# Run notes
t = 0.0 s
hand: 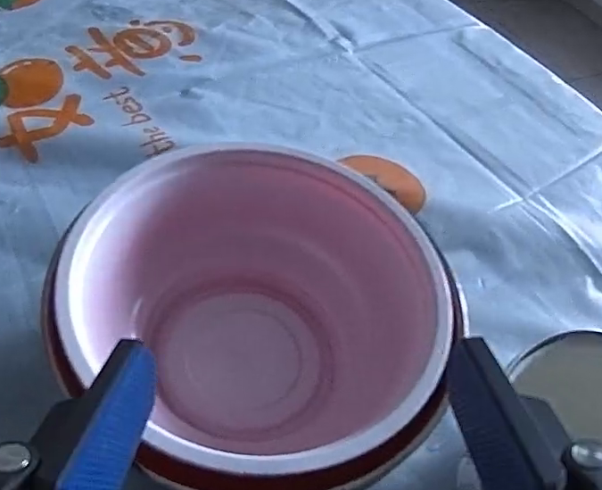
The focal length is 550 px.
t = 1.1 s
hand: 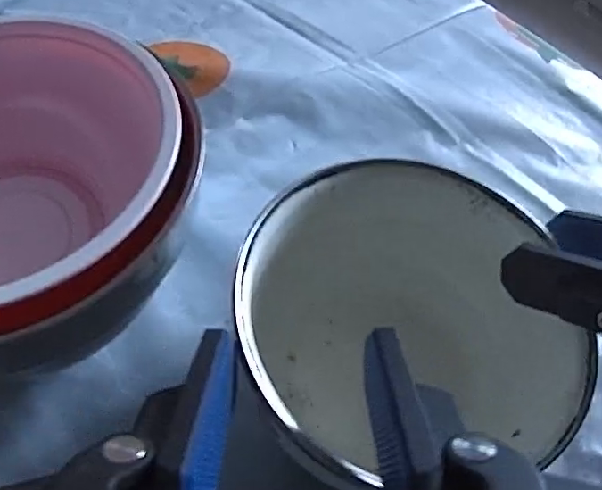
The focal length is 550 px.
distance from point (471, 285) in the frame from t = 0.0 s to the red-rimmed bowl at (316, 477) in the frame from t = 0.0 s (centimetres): 15.5
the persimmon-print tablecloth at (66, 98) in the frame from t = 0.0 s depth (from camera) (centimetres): 29.6
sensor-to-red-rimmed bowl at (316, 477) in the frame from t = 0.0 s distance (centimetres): 12.4
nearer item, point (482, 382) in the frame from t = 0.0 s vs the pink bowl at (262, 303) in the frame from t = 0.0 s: point (482, 382) in the frame from t = 0.0 s
